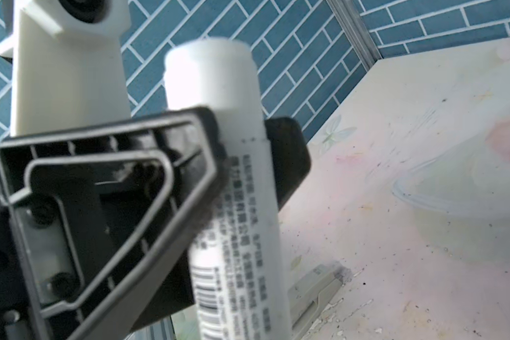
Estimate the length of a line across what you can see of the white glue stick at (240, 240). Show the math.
Real size ≈ 2.3 cm
Endpoints: (190, 247), (279, 235)
Size in pixels = sqrt((279 - 190)^2 + (247 - 235)^2) = 90 px
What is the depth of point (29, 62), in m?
0.124
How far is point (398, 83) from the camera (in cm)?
63.9
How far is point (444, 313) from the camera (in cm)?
32.6
